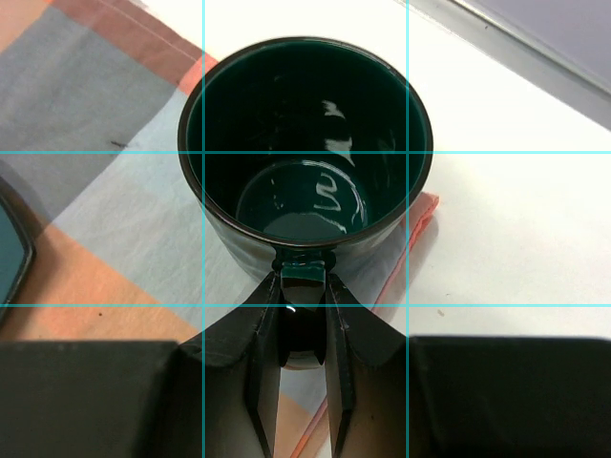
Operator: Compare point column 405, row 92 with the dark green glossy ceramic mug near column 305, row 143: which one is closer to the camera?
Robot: point column 405, row 92
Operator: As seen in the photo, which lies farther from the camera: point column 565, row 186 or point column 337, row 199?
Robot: point column 565, row 186
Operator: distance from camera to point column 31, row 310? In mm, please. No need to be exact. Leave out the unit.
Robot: 189
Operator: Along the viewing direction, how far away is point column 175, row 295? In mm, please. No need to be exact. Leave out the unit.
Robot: 196
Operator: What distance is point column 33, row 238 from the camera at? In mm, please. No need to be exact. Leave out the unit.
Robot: 198
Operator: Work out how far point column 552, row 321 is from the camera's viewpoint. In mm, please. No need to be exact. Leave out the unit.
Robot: 207
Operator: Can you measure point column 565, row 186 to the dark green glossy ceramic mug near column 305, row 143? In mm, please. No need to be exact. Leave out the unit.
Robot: 168
